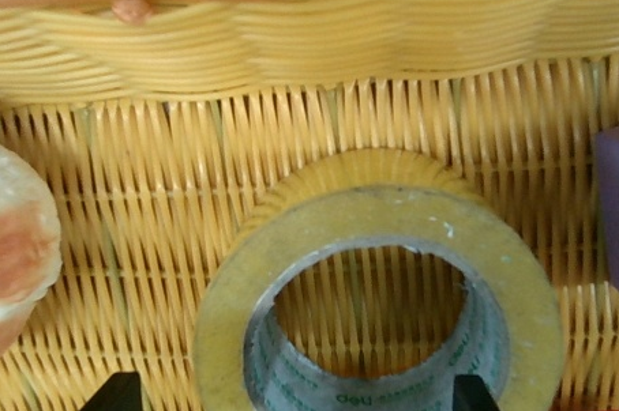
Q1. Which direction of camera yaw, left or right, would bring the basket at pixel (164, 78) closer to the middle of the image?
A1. Left

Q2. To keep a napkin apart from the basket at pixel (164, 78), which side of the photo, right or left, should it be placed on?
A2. Right

